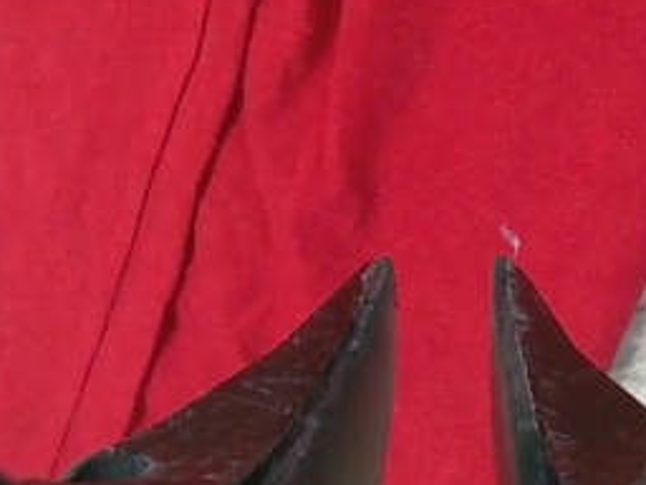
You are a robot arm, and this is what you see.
What depth does the camera see the surface at (601, 119) at?
About 214 mm.
Which sits closer to the camera, the surface at (589, 306) or the surface at (182, 349), in this frame?
The surface at (589, 306).
What distance separates the surface at (182, 349) from the surface at (331, 127)?
About 100 mm.
